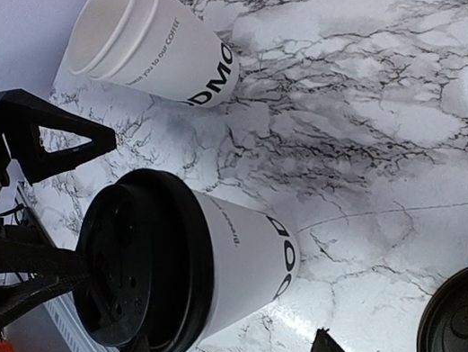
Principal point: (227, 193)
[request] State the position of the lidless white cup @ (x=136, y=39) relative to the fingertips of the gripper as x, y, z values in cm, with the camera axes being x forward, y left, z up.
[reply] (7.3, 5.6, 14.5)
